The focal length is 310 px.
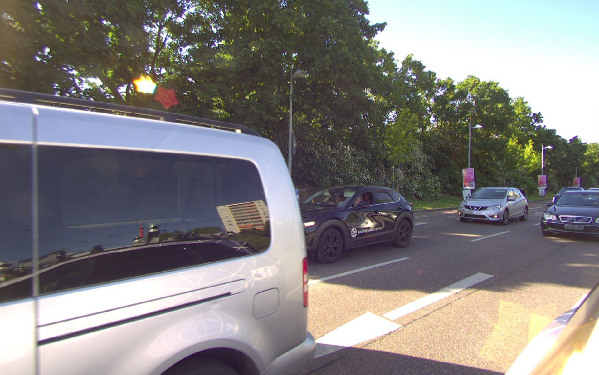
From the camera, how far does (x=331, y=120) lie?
48.3ft

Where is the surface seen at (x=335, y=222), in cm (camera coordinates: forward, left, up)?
(611, -80, -74)

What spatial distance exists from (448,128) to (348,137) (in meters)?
16.5

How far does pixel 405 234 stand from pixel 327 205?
2.41m

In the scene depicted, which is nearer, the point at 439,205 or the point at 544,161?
the point at 439,205

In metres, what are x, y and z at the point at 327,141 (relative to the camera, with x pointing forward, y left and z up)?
(22.92, -2.36, 3.01)

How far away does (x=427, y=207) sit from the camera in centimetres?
1912

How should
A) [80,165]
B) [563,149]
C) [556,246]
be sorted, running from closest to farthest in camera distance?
[80,165] < [556,246] < [563,149]

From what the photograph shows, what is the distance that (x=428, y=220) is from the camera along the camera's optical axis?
13.4 meters

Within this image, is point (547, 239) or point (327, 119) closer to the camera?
point (547, 239)

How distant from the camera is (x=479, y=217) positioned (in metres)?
12.7

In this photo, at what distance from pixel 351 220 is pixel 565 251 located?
523cm

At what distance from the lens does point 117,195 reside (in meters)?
1.36

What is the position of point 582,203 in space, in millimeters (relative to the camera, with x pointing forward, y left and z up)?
(9455, -8755, -571)

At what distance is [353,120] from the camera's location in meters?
15.3

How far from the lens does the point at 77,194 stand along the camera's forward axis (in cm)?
122

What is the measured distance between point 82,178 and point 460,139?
115 feet

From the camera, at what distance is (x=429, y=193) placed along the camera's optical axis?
24281mm

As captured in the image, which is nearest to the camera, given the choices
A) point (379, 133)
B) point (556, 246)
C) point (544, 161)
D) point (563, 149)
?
point (556, 246)

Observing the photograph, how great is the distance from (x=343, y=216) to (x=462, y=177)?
88.0 feet

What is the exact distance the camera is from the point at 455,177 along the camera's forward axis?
2902 centimetres

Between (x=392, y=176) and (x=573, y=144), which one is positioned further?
(x=573, y=144)

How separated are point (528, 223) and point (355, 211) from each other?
10213 mm
